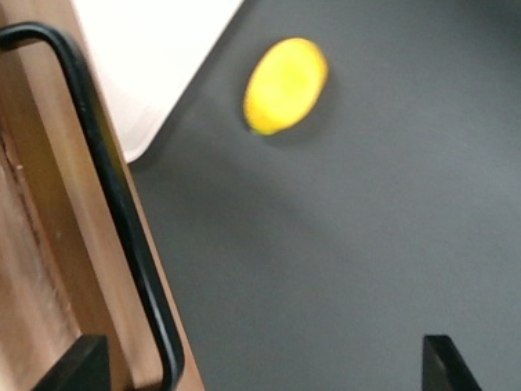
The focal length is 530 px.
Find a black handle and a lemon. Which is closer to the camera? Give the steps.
Black handle: pixel (8, 37), depth ≈ 16.9 cm
Lemon: pixel (289, 78), depth ≈ 42.8 cm
Depths: 16.9 < 42.8
Closer: black handle
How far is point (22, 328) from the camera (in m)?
0.151
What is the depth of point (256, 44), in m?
0.459
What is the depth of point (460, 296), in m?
0.480
